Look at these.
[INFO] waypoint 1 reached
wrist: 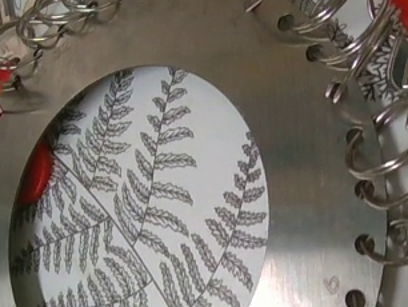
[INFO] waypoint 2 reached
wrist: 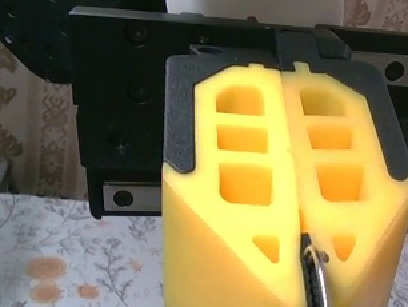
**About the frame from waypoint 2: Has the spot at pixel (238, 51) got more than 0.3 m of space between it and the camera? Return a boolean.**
False

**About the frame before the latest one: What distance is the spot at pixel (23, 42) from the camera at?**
Approx. 0.192 m.

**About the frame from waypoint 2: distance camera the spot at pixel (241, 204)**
Approx. 0.103 m.

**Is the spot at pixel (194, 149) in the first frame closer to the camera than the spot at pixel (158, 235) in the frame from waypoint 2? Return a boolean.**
True

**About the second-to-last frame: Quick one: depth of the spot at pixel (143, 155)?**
Approx. 0.148 m.

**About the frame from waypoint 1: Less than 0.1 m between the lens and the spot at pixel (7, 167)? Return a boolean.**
False

